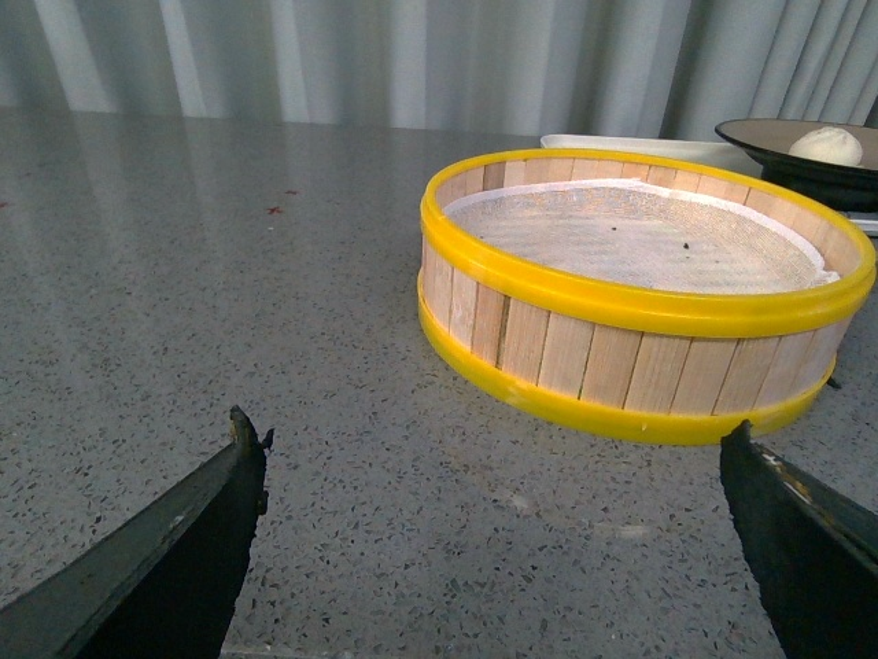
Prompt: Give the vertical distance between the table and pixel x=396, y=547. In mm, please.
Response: 0 millimeters

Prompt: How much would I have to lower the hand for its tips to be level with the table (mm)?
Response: 80 millimeters

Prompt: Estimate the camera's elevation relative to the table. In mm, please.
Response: 152 millimeters

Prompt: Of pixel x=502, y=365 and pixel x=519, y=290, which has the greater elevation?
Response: pixel x=519, y=290

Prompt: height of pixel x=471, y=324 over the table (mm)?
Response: 30 millimeters

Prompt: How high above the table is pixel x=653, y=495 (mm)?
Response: 0 millimeters

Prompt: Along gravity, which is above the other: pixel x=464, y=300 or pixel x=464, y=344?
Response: pixel x=464, y=300

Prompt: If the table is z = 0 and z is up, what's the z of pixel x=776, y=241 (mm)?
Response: 41 millimeters

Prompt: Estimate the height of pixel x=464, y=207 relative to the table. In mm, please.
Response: 42 millimeters

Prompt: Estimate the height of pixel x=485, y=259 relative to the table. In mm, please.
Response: 62 millimeters

